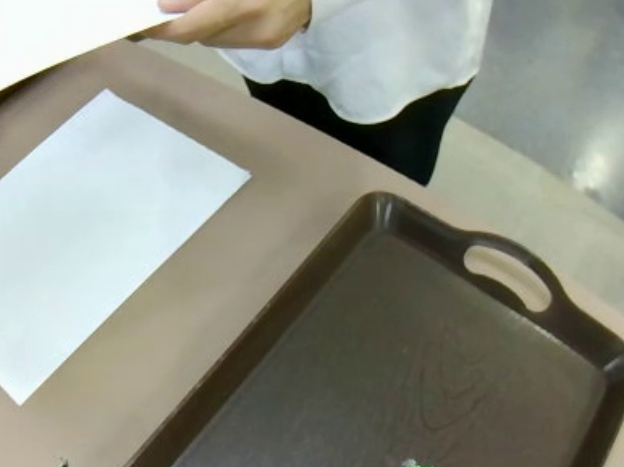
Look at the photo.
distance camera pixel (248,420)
40.1 centimeters.

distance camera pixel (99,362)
41.0 centimeters.

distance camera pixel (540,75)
177.4 centimeters.

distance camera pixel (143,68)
57.6 centimeters.

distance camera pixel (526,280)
46.4 centimeters.

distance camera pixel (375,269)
46.7 centimeters.

